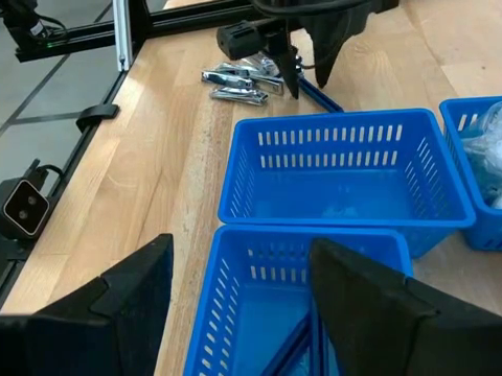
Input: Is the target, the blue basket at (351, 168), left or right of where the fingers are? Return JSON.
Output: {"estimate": "right"}
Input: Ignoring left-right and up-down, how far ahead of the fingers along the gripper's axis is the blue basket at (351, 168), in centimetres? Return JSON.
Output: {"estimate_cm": 19.3}
